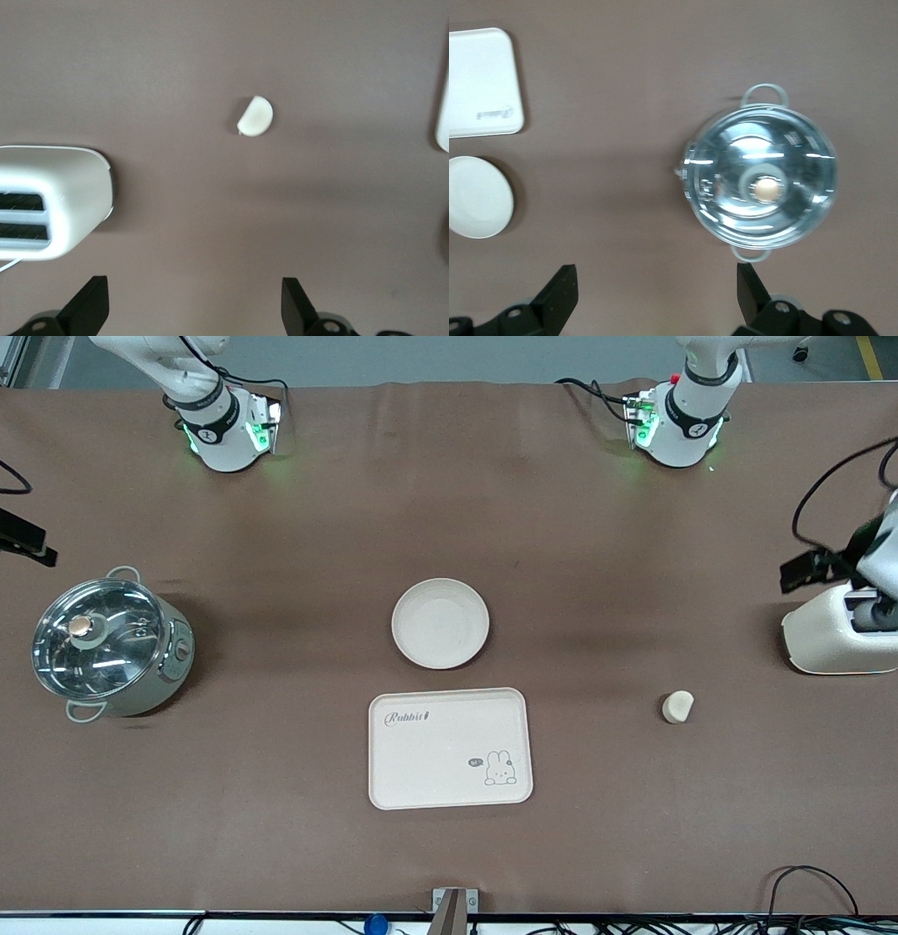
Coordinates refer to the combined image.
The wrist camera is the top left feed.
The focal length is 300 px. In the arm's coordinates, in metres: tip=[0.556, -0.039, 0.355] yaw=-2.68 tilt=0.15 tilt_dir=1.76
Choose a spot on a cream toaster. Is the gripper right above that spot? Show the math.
Cream toaster: pixel (36, 199)
Spot straight below the gripper: (215, 171)
Error right in the image: about -0.234 m
Error up in the image: about -0.008 m
Image right, in the arm's axes = (cos(yaw), sin(yaw)) = (cos(-2.68), sin(-2.68)) = (-0.895, -0.445)
Image up, in the arm's axes = (-sin(yaw), cos(yaw)) = (0.445, -0.895)
Move = error right * image right + error up * image up = -0.234 * (-0.895, -0.445) + (-0.008) * (0.445, -0.895) = (0.206, 0.111) m
Goal = tip + move = (0.556, -0.039) + (0.206, 0.111) = (0.762, 0.072) m
Distance to move = sqrt(0.206^2 + 0.111^2) = 0.234 m
Lined up (within 0.02 m)? 0.234 >= 0.02, so no
